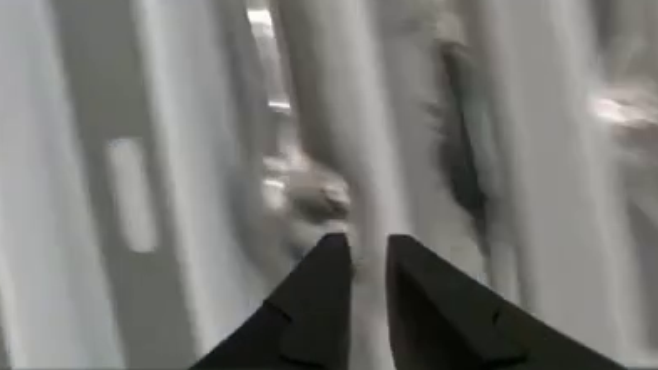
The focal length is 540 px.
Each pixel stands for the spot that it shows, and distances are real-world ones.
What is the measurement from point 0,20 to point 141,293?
108 mm

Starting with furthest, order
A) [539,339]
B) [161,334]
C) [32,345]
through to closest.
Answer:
[161,334]
[32,345]
[539,339]

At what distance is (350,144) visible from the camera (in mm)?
188

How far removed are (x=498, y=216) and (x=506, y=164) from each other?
18mm

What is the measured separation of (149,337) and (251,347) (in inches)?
6.08

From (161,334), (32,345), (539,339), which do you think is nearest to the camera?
(539,339)

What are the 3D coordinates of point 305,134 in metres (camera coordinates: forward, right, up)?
(0.192, -0.008, 0.018)

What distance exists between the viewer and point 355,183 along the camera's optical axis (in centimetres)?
18.8

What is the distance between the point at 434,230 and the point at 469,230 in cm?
1.2

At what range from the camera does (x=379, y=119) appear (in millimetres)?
189

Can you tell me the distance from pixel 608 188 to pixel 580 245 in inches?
0.86

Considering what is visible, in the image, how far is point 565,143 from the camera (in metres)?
0.19

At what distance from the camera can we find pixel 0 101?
0.595ft

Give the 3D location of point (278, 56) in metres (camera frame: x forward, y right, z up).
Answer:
(0.192, -0.018, 0.046)

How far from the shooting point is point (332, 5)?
7.22 inches

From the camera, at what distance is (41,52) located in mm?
192

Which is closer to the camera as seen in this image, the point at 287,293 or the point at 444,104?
the point at 287,293

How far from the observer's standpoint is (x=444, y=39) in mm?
185

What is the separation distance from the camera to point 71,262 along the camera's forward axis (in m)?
0.20

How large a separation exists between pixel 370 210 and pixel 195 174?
0.204ft

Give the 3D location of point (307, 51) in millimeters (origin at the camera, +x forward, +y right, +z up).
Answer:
(189, -8, 47)

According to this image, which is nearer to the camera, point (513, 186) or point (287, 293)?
point (287, 293)
